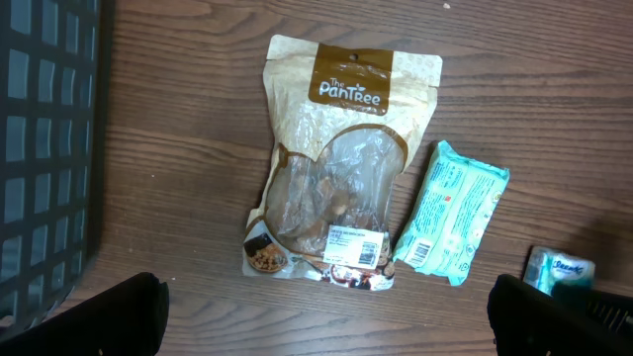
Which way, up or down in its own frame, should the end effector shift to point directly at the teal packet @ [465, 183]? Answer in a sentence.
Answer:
Go down.
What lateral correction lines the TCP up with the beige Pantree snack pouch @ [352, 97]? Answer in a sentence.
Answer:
That's 0.030 meters to the right.
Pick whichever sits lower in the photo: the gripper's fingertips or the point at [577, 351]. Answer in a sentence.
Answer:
In the photo, the point at [577, 351] appears lower than the gripper's fingertips.
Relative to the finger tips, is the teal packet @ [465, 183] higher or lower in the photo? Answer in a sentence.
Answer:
In the photo, the teal packet @ [465, 183] appears higher than the finger tips.
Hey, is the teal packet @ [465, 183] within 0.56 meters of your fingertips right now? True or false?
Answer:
true
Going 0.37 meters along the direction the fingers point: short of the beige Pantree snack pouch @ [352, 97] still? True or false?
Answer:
false
